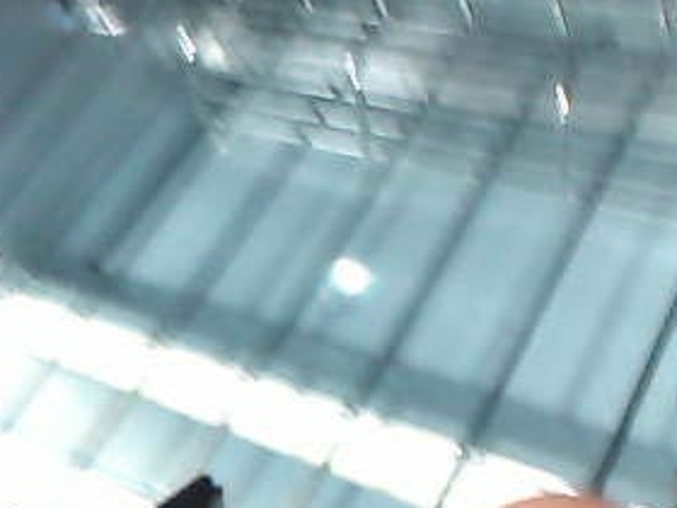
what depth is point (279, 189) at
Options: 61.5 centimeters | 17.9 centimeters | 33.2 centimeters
33.2 centimeters

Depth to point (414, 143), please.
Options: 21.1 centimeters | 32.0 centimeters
32.0 centimeters

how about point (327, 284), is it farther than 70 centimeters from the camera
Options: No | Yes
No

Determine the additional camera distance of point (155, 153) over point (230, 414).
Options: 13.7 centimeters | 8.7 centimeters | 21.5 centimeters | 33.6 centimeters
8.7 centimeters

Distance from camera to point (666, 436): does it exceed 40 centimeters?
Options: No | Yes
No

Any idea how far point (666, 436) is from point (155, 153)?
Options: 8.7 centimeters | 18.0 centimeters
18.0 centimeters

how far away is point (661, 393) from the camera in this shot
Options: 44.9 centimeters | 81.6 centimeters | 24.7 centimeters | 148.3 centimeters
24.7 centimeters

